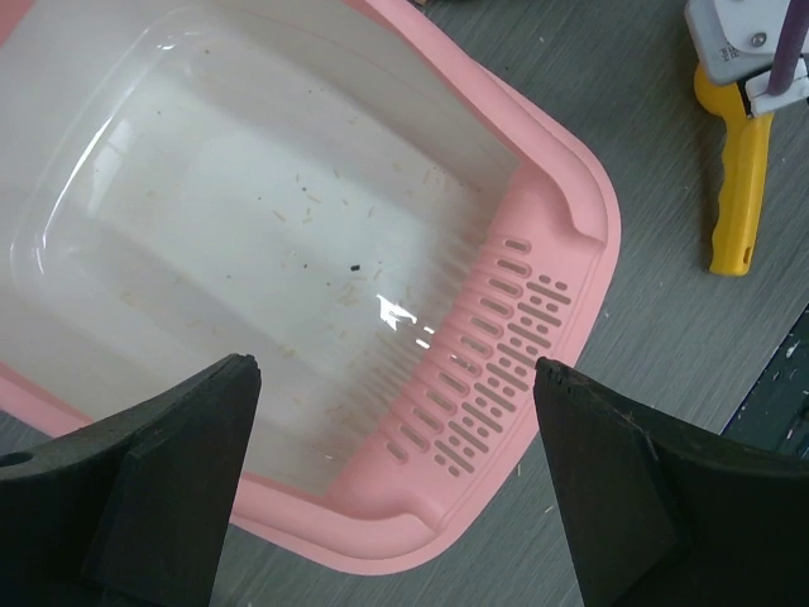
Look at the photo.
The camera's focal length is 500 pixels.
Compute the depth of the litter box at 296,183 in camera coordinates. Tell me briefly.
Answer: Depth: 35.1 cm.
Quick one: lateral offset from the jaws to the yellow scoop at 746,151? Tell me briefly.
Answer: About 24.5 cm right.
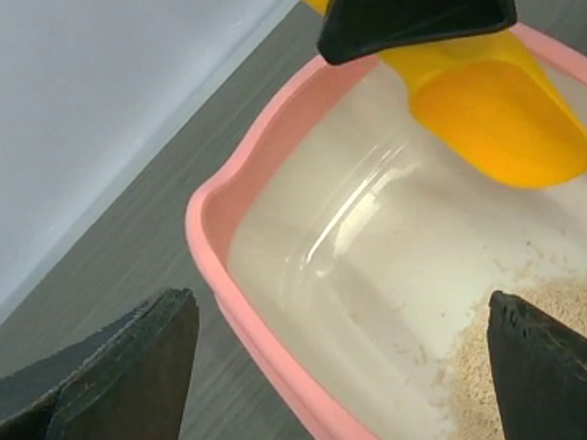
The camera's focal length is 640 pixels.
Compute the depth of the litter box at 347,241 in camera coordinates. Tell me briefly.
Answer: Depth: 52.0 cm.
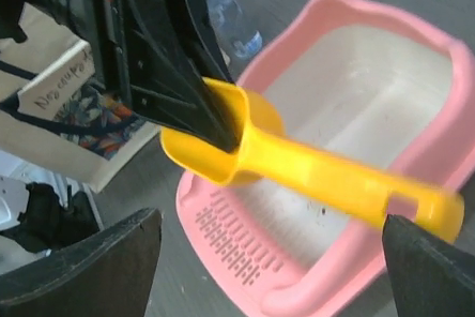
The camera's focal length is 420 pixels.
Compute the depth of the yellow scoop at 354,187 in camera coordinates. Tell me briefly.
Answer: Depth: 16.7 cm.
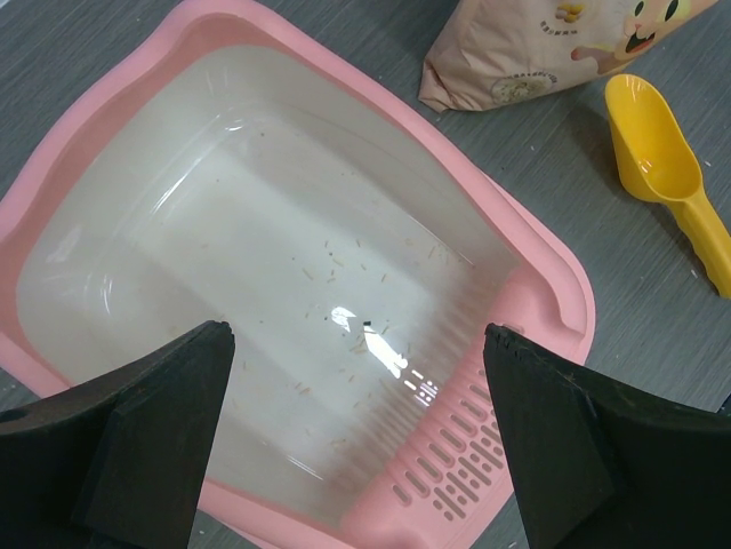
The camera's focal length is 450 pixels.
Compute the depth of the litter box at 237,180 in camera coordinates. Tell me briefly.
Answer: Depth: 38.0 cm.
